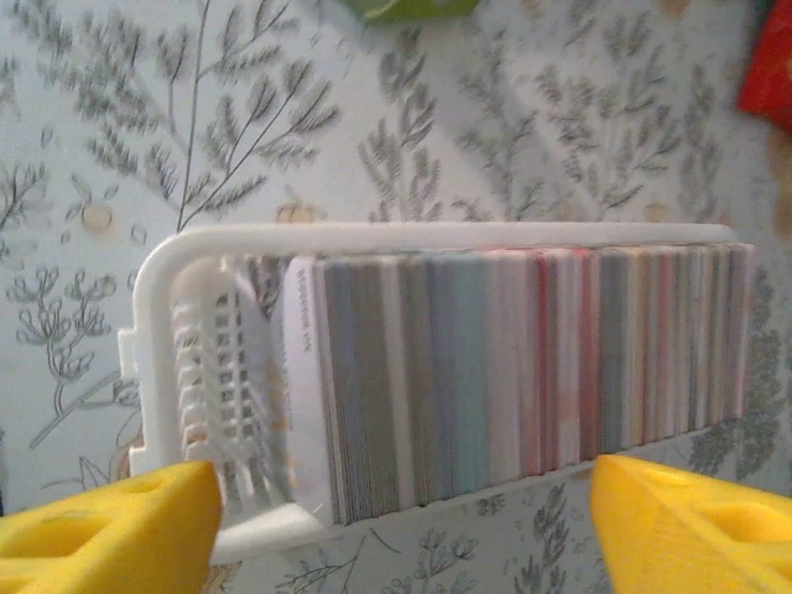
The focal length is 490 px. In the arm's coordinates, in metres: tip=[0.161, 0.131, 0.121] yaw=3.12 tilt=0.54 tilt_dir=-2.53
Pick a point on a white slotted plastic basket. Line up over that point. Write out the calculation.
White slotted plastic basket: at (220, 427)
Spot straight below the gripper: (321, 397)
Gap right in the picture: about -0.024 m
Gap up in the picture: about -0.026 m
Picture right, in the arm's axes = (cos(yaw), sin(yaw)) = (cos(3.12), sin(3.12)) = (-1.000, 0.022)
Picture up, in the arm's axes = (-sin(yaw), cos(yaw)) = (-0.022, -1.000)
Move = gap right * picture right + gap up * picture up = -0.024 * (-1.000, 0.022) + (-0.026) * (-0.022, -1.000) = (0.025, 0.025) m
Target = tip + move = (0.161, 0.131) + (0.025, 0.025) = (0.186, 0.156) m
Distance to move = sqrt(0.025^2 + 0.025^2) = 0.035 m
Already lined up (within 0.02 m)? 0.035 >= 0.02, so no
